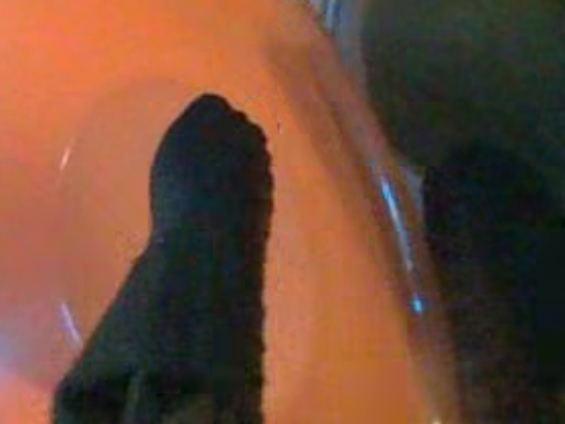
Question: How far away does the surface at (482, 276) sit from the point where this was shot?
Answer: 7.8 cm.

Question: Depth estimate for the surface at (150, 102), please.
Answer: 17.8 cm.

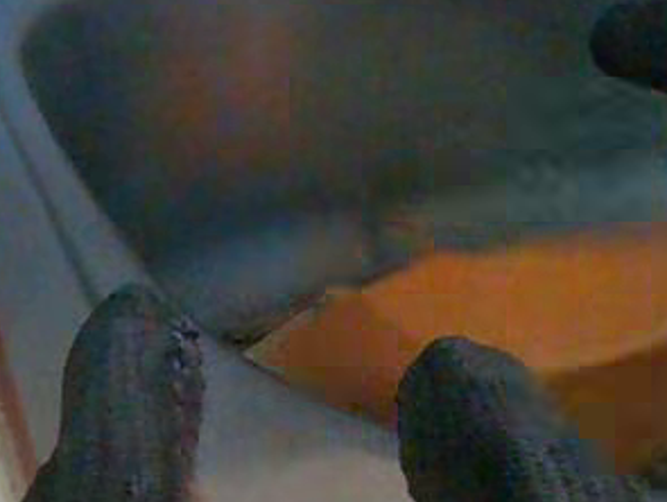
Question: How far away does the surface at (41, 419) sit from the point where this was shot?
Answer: 14.9 cm.

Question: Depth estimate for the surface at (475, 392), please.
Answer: 8.7 cm.

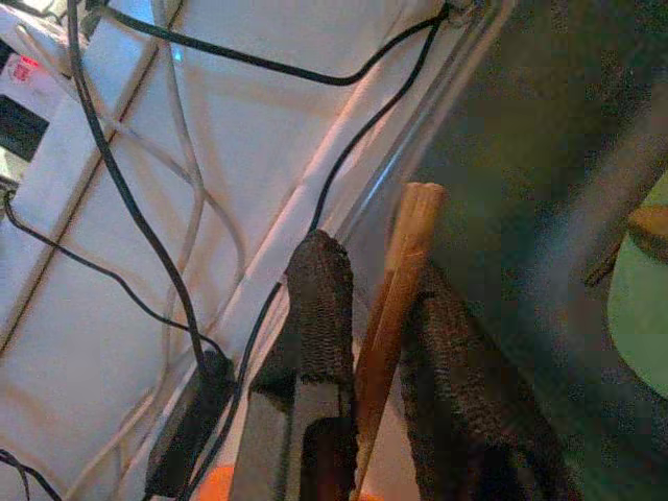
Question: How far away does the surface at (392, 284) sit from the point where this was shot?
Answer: 7.8 cm.

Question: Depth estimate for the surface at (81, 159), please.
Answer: 34.7 cm.

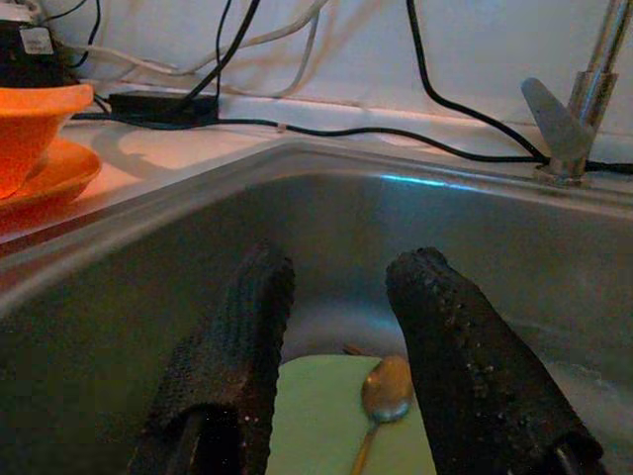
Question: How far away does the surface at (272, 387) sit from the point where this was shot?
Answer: 7.0 cm.

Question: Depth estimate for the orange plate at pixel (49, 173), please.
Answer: 26.1 cm.

